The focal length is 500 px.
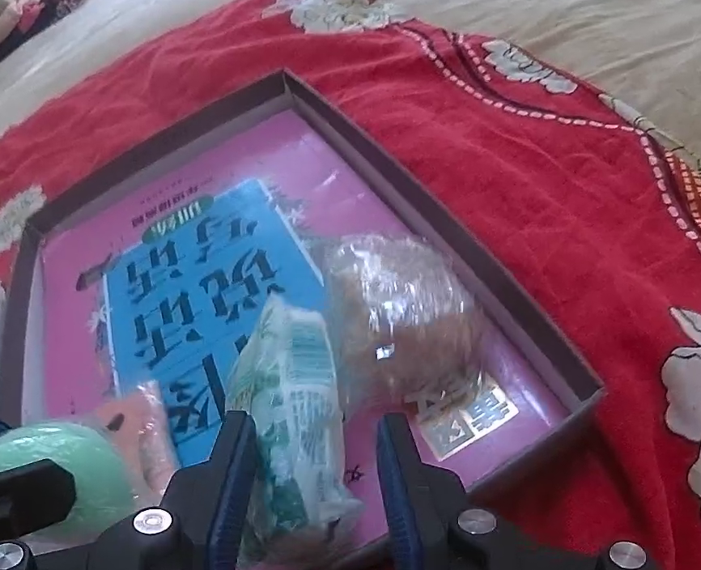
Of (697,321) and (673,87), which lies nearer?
(697,321)

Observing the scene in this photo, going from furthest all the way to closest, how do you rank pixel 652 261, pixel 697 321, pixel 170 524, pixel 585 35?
pixel 585 35 > pixel 652 261 > pixel 697 321 > pixel 170 524

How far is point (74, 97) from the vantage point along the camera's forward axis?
0.549 m

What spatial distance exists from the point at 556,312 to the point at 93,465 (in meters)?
0.164

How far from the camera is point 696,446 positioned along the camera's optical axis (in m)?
0.136

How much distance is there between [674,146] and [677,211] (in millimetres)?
41

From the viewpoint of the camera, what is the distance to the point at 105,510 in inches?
4.98

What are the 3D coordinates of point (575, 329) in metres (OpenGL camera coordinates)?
(0.081, -0.015, -0.165)

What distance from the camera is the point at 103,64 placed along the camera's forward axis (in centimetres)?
66.9

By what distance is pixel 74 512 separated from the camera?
0.388ft

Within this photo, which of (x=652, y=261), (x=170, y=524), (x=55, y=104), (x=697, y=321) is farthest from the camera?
(x=55, y=104)

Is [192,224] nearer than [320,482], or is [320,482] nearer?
[320,482]

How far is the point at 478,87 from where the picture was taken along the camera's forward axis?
299 millimetres

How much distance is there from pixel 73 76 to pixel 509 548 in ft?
2.918

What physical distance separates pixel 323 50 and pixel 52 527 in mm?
380

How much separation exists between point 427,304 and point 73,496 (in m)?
0.124

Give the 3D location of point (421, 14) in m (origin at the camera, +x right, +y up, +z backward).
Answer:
(0.071, 0.258, -0.427)

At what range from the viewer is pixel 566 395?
0.155m

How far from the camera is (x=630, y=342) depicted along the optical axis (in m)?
0.156

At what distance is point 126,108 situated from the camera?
473 millimetres

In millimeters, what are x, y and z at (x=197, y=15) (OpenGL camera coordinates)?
(-231, 419, -668)

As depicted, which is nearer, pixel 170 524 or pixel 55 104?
pixel 170 524

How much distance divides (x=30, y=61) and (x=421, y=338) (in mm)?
1409
